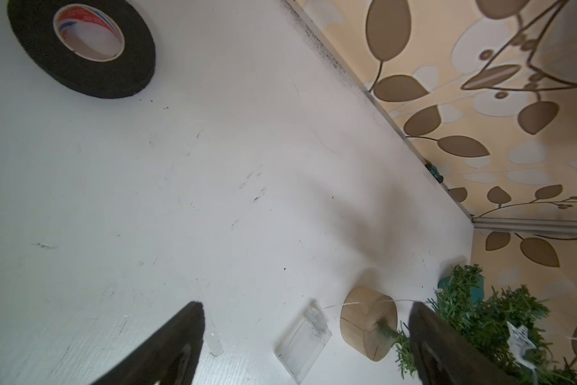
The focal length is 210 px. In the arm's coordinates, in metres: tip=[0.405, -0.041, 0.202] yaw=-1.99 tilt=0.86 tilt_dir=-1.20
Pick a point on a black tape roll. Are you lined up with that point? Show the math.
Black tape roll: pixel (112, 79)
Spot straight below the gripper: (201, 254)
Offset right in the image ≈ -0.085 m
Offset up in the image ≈ 0.153 m
Image right, in the arm's axes = (cos(yaw), sin(yaw)) = (cos(-1.99), sin(-1.99)) = (-0.407, -0.913)
Image up, in the arm's axes = (-sin(yaw), cos(yaw)) = (0.913, -0.407)
Move = offset right × image right + offset up × image up = -0.085 × (-0.407, -0.913) + 0.153 × (0.913, -0.407) = (0.174, 0.015) m
Goal = tip + move = (0.405, -0.041) + (0.174, 0.015) = (0.579, -0.026) m
Length of the move = √(0.174² + 0.015²) = 0.175 m
Lined up (within 0.02 m)? 0.175 ≥ 0.02, so no
